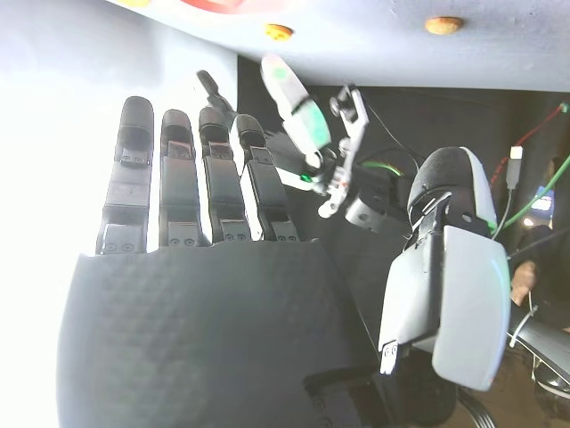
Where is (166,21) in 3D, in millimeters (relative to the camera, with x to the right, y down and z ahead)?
(-185, -322, 422)

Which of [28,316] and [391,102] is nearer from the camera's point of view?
[28,316]

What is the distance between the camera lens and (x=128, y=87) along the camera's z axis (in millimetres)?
424

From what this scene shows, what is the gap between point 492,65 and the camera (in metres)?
0.437

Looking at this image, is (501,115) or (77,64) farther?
(501,115)

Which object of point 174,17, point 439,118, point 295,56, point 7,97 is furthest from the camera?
point 439,118

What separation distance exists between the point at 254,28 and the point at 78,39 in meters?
0.242

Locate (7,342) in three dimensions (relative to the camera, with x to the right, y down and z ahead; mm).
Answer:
(-377, 153, 358)

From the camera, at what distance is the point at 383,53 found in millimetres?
468

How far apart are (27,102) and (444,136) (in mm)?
840

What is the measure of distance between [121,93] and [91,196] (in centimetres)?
16.3

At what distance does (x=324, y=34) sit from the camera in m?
0.413

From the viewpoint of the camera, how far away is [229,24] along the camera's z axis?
415mm

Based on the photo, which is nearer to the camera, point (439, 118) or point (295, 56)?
point (295, 56)

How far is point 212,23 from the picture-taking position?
41.4cm

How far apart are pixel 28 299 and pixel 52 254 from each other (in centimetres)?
6.6

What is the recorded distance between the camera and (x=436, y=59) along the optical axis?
0.450m

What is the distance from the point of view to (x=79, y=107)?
378 millimetres

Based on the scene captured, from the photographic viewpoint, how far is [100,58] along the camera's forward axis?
385 millimetres

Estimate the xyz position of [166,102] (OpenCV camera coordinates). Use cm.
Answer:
(-20.4, -21.7, 47.4)

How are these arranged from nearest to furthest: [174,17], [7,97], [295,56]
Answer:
[7,97], [174,17], [295,56]

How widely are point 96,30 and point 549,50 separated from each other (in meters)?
0.608

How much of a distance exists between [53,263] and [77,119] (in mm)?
206
